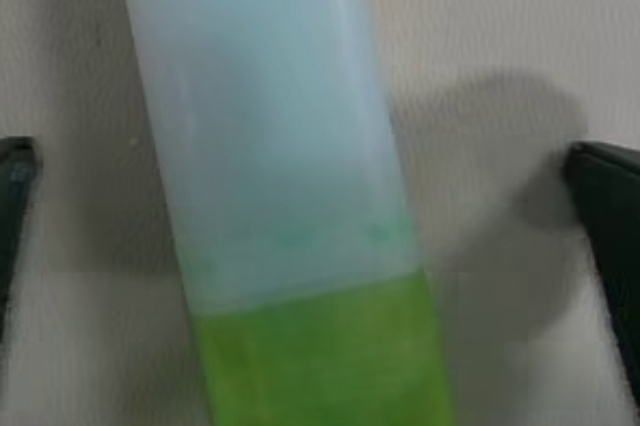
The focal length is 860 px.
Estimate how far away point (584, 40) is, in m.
0.101
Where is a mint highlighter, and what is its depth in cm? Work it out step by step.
Pixel: (251, 100)
Opposite edges: (150, 120), (378, 69)
Apparent size = sqrt((378 - 150)**2 + (120 - 69)**2) = 234 px
Actual size ~ 2.4 cm
Depth = focal length * actual size / apparent size = 860 * 2.4 / 234 = 8.8 cm
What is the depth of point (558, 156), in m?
0.101
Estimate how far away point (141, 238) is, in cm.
10.0
